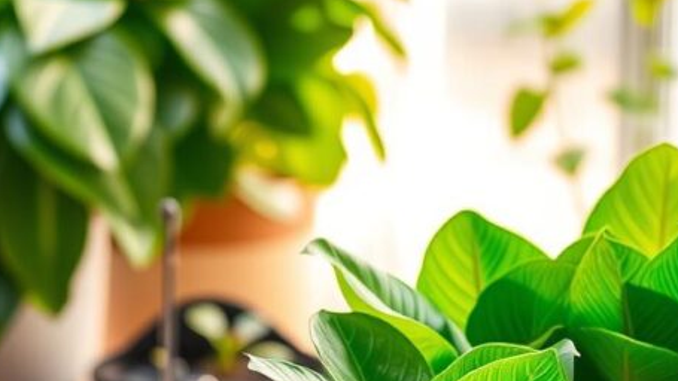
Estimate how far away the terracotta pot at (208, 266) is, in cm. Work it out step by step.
Edge pixels: (108, 274), (314, 274)
Actual size ≈ 21.1 cm
Apparent size = 314 - 108 = 206 px
Focal length ≈ 1560 px
Distance = focal length · actual size / apparent size = 1560 · 21.1 / 206 = 159.8 cm
